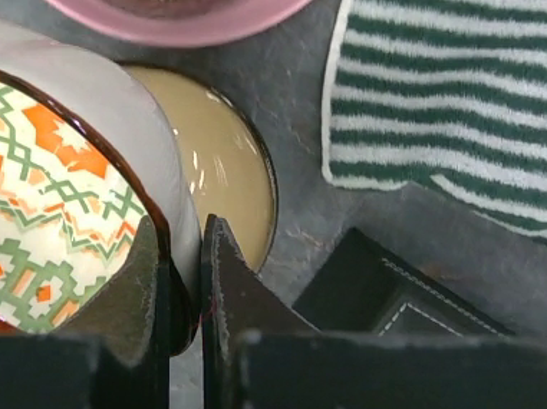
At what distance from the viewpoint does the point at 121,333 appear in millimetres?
74

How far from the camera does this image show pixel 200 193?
28.0 centimetres

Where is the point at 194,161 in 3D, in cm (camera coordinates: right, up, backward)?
(-3.9, 2.1, -27.2)

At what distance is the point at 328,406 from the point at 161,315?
2.20 inches

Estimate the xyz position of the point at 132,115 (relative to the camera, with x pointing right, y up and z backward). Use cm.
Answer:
(-2.7, 1.7, -10.5)

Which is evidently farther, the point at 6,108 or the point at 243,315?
the point at 6,108

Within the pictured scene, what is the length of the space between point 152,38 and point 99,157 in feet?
0.406

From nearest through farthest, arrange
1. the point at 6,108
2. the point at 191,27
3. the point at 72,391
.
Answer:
the point at 72,391 → the point at 6,108 → the point at 191,27

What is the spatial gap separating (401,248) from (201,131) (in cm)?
15.4

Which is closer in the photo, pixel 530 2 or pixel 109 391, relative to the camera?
pixel 109 391

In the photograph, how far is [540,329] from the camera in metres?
0.389

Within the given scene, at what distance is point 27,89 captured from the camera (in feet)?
0.305

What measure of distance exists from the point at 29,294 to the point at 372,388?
5.95 inches

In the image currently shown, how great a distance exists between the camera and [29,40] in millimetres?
104

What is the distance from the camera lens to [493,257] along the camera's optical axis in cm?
36.6

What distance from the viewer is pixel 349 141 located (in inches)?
11.55

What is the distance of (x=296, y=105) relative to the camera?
309mm

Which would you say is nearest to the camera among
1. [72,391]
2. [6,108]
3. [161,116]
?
[72,391]

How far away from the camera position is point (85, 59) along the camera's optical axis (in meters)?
0.107

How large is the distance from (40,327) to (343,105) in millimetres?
191

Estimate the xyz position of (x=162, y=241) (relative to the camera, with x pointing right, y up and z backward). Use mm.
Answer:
(-23, -8, -115)

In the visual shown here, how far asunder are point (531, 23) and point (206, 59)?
0.172 metres

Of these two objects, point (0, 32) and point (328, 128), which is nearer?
point (0, 32)
